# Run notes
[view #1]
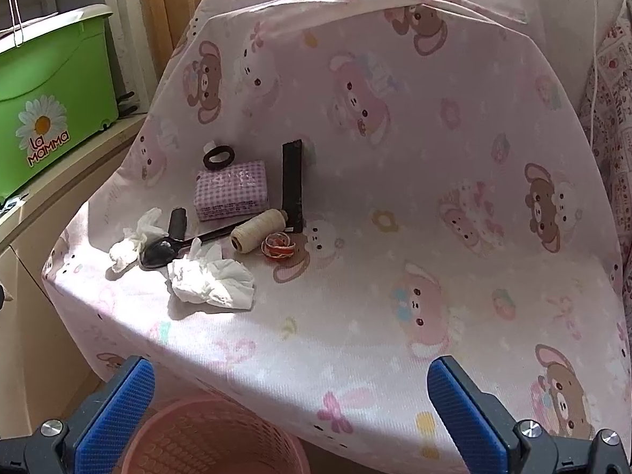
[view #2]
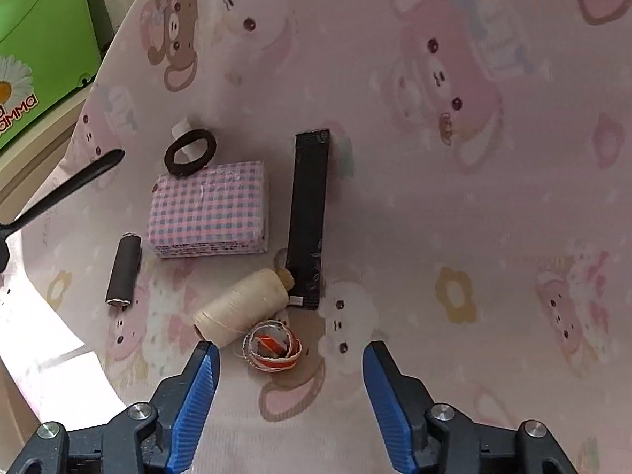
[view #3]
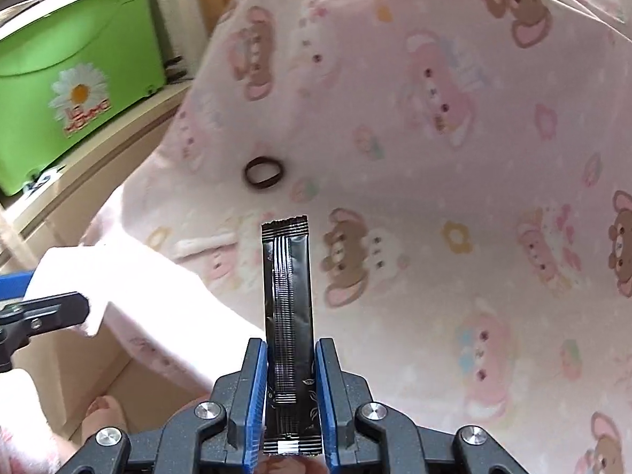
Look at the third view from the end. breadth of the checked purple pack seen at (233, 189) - 7.3 cm
